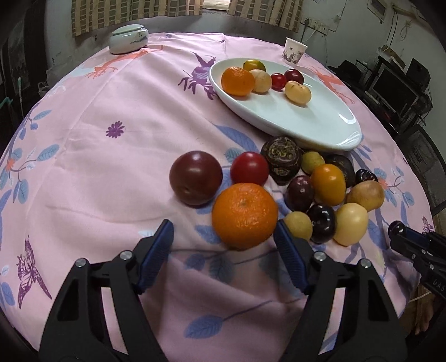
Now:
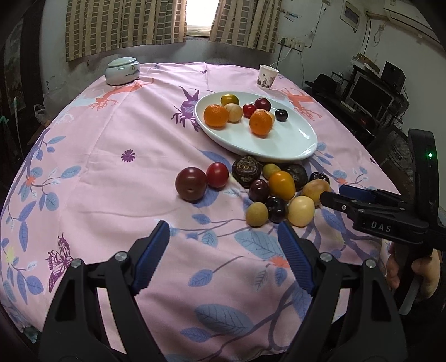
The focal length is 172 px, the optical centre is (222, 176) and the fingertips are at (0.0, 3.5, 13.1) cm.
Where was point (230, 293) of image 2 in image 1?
[246, 349]
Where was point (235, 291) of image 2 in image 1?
[255, 347]
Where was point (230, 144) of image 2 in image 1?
[259, 117]
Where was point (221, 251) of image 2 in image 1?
[238, 289]
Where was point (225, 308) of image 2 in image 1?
out of view
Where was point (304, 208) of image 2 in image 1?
[356, 222]
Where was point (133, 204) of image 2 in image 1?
[111, 201]
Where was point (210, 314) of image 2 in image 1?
out of view
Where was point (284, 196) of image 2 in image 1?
[334, 203]
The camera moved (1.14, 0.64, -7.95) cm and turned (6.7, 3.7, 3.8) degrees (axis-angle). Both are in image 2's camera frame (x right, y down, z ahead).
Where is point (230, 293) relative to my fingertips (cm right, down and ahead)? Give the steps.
Match in image 1: (246, 349)
Lens distortion: too large to triangulate
Depth by eye ≈ 13.4 cm
Right of the camera ≈ 0.7 cm
Down from the camera ≈ 10.9 cm
From the fingertips = (right, down, depth) - fingertips = (0.7, 10.9, 13.4) - (0.0, 3.5, 13.1) = (0.7, 7.4, 0.3) cm
Would closing now pinch that exact spot? no
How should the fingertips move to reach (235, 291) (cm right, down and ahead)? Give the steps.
Match in image 1: (255, 347)
Lens distortion: too large to triangulate
Depth by eye ≈ 13.5 cm
Right of the camera ≈ 1.2 cm
Down from the camera ≈ 10.8 cm
From the fingertips = (right, down, depth) - fingertips = (1.2, 10.8, 13.5) - (0.0, 3.5, 13.1) = (1.2, 7.3, 0.4) cm
Would closing now pinch that exact spot? no
